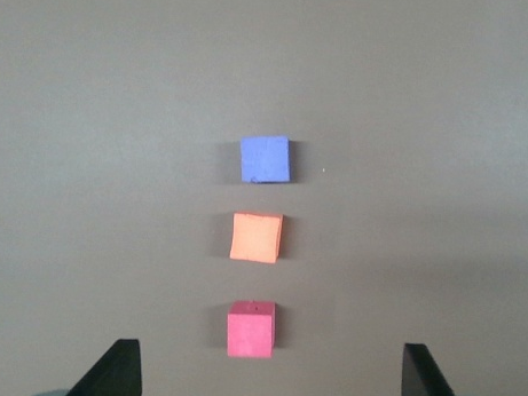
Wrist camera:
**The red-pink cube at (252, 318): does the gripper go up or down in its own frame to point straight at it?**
Down.

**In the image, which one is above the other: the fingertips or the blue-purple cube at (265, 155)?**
The blue-purple cube at (265, 155).

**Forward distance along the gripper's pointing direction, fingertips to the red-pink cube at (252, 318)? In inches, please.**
16.7 inches.

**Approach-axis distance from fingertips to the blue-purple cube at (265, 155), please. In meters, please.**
0.426 meters.

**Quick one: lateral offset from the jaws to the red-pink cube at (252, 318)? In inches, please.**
2.2 inches to the left.

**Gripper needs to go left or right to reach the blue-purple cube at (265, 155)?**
Left.

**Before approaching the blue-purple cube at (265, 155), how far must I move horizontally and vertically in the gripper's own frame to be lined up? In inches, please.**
1.4 inches to the left and 3.3 inches up.

